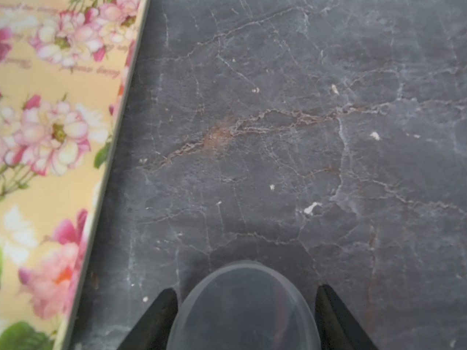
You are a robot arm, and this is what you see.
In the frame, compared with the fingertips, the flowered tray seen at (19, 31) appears higher.
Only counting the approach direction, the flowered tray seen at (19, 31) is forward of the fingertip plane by 9.1 cm.
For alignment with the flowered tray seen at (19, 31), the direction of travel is left.
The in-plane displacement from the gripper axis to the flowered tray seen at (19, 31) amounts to 12.7 cm left and 9.1 cm up.
